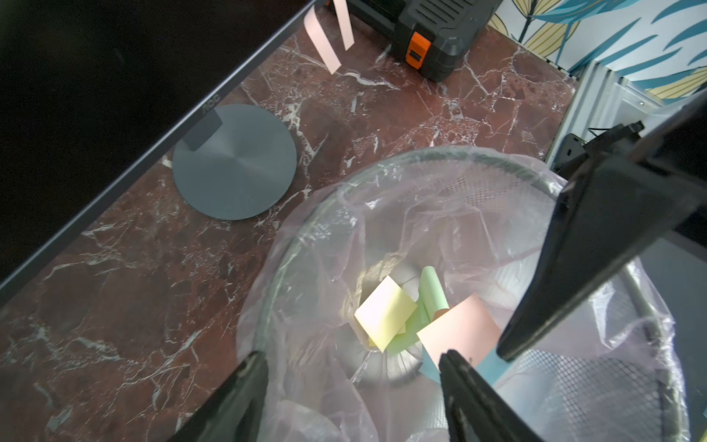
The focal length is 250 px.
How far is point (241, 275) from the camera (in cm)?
38.3
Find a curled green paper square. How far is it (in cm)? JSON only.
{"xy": [431, 289], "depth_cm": 28.4}
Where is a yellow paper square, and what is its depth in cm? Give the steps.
Pixel: (384, 312)
Opposite edges: (367, 333), (403, 292)
Size in the image = sqrt((403 - 367)^2 + (333 - 292)^2) = 55 px
Real size ≈ 7.0 cm
Distance = focal length * real size / size in the image = 250 * 7.0 / 55 = 31.8 cm
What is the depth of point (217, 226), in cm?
39.7
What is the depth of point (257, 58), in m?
0.27
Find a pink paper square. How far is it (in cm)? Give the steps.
Pixel: (459, 330)
Opposite edges: (432, 358), (492, 318)
Size in the image = sqrt((492 - 432)^2 + (358 - 318)^2) = 72 px
Real size ≈ 7.0 cm
Distance = focal length * real size / size in the image = 250 * 7.0 / 72 = 24.3 cm
